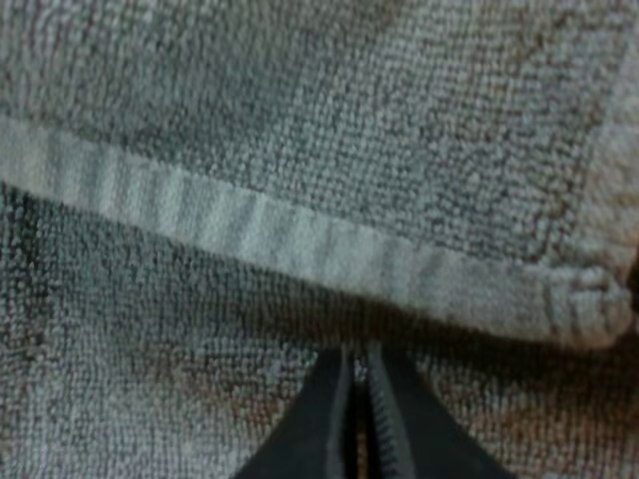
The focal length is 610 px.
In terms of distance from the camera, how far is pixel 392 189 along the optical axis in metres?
0.112

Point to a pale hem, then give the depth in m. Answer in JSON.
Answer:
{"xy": [301, 240], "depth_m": 0.118}

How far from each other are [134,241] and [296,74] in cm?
5.3

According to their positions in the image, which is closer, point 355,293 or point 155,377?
point 355,293

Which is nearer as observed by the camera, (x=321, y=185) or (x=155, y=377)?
(x=321, y=185)

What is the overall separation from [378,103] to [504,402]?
6.2 centimetres

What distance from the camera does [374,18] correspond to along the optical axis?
0.356 feet

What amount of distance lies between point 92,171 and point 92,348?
0.143 ft

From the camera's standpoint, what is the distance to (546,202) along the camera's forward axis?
0.103 m

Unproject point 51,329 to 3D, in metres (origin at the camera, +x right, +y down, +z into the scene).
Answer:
(-0.065, 0.019, 0.146)

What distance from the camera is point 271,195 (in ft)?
0.393

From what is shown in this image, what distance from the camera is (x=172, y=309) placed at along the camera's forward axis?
0.136m

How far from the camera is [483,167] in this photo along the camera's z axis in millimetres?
107

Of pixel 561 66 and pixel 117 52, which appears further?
pixel 117 52

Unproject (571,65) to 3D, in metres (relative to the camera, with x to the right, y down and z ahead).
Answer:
(0.040, -0.030, 0.100)

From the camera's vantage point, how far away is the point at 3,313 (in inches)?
5.81

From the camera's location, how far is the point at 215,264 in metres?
0.132

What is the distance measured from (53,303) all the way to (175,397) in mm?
37
